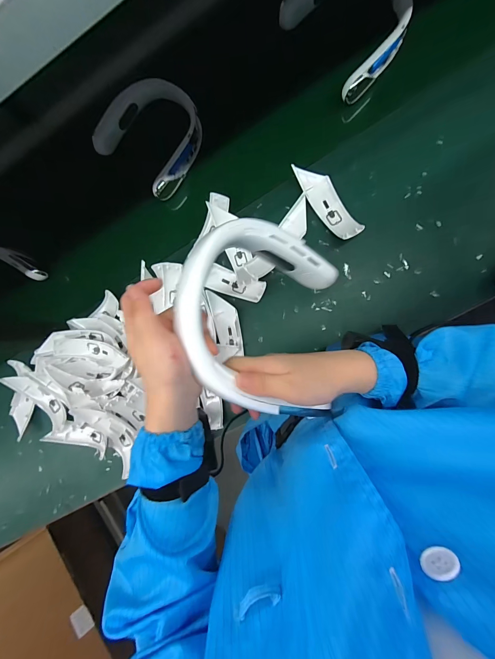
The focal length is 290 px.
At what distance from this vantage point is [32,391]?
0.684 meters

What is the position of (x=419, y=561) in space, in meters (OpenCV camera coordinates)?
(0.100, 0.135, 0.169)

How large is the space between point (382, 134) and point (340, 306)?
0.337 m

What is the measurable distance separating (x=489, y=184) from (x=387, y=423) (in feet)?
1.711

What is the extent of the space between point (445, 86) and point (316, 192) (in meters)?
0.304

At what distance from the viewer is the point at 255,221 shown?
0.964 ft

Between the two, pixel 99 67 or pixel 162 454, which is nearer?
pixel 162 454

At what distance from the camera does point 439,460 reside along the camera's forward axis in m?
0.213

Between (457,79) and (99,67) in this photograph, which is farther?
(99,67)

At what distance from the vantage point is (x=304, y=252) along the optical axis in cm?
34.0

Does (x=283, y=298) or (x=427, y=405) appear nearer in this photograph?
(x=427, y=405)

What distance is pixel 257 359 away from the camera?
0.299 m

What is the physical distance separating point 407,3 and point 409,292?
0.508 m

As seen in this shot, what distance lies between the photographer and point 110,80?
27.33 inches

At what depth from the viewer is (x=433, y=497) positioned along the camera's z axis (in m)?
0.202

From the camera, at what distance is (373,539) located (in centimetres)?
19.0

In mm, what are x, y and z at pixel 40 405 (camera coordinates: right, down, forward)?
(-492, 180, 690)

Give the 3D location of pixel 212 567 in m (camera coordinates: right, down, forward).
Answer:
(-0.034, 0.229, 0.279)

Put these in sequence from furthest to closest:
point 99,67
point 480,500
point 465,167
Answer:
point 99,67
point 465,167
point 480,500

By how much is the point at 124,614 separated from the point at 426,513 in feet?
0.849

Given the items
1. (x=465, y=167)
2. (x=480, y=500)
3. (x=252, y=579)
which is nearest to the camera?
(x=480, y=500)

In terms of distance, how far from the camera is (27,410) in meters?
0.694

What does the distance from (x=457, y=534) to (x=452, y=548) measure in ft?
0.035
